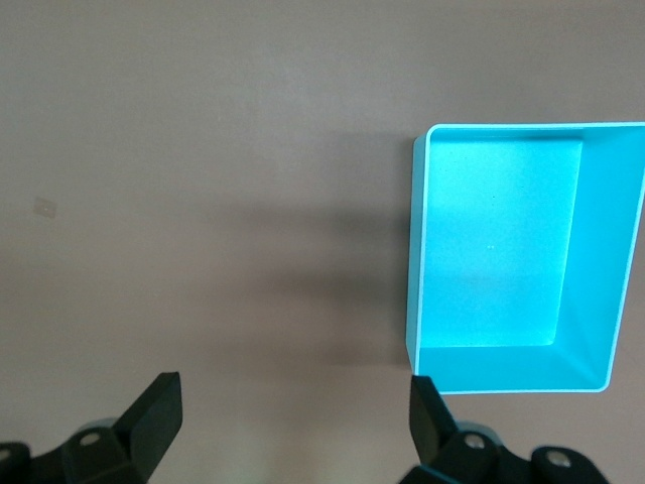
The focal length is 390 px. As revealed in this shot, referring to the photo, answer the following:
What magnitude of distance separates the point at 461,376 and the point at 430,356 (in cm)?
5.7

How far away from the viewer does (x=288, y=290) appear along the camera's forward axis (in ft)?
1.81

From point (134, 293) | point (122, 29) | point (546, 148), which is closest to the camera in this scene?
point (122, 29)

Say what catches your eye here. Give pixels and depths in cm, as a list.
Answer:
- blue box [503, 253]: 53.9 cm

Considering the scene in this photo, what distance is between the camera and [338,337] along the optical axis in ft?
1.86

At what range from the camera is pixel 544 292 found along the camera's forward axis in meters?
0.55

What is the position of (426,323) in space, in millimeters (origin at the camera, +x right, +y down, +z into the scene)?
(147, 115, 562)

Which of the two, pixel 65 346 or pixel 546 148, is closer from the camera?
pixel 546 148

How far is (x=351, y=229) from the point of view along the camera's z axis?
1.741ft

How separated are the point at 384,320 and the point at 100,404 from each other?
45.2cm

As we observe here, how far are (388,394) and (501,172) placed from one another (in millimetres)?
359

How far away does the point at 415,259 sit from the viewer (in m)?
0.48

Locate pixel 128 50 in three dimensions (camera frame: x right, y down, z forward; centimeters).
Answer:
(-24.3, -23.8, 47.7)

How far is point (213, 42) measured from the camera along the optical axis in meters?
0.48

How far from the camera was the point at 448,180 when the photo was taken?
0.52m

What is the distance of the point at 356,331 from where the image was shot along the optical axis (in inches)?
22.26

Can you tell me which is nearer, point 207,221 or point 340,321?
point 207,221

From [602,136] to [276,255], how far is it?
430 millimetres
